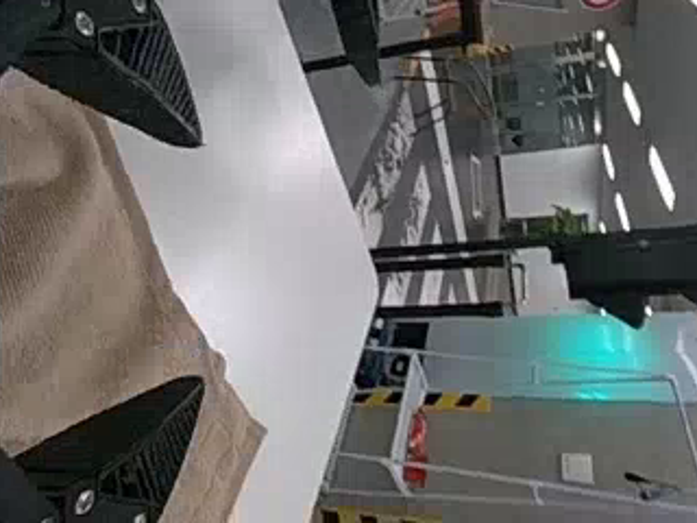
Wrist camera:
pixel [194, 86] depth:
0.41 m
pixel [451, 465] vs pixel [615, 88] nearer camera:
Pixel [451, 465]
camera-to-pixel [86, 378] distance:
0.29 m
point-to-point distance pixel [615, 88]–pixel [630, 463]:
5.22 m
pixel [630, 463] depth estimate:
1.85 m
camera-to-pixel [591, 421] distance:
2.04 m
